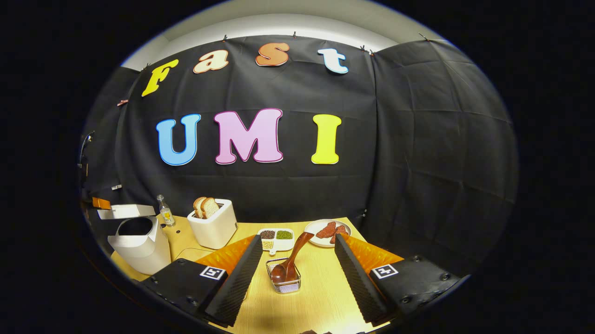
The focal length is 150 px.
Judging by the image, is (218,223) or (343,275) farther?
(218,223)

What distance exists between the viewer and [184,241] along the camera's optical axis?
44.5 cm

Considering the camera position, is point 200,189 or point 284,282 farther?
point 200,189

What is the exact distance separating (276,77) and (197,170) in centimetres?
73.3

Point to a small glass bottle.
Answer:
(165, 215)

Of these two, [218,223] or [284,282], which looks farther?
[218,223]

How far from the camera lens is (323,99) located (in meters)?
0.744

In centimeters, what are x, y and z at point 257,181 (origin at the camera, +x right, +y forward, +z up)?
(-21.3, 75.8, -6.2)

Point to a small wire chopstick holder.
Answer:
(285, 286)

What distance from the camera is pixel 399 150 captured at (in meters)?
0.699

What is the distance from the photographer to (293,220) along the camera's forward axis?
832 millimetres

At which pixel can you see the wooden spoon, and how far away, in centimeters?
[292,260], 31.4 centimeters

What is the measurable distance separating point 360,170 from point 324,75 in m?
0.703

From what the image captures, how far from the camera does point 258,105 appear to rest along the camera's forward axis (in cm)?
68.9

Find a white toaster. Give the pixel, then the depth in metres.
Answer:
[214, 227], 0.433 metres

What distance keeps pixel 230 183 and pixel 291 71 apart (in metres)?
0.807

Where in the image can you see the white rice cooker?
(139, 246)

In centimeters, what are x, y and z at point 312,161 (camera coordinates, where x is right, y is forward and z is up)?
(7.5, 79.1, 6.0)

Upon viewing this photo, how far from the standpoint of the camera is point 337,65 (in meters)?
0.724

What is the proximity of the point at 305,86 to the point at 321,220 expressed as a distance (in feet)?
2.677

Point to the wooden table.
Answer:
(320,297)

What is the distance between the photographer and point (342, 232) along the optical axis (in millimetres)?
553

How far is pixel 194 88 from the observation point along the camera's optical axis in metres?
0.555
